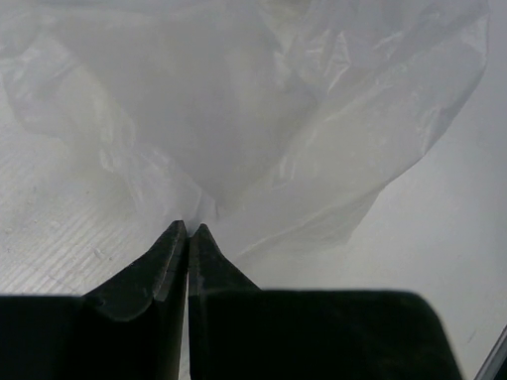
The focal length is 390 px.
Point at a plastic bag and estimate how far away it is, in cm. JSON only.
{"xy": [258, 83], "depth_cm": 26.5}
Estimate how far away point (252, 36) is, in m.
0.272
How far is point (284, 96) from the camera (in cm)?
26.6
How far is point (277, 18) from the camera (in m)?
0.281
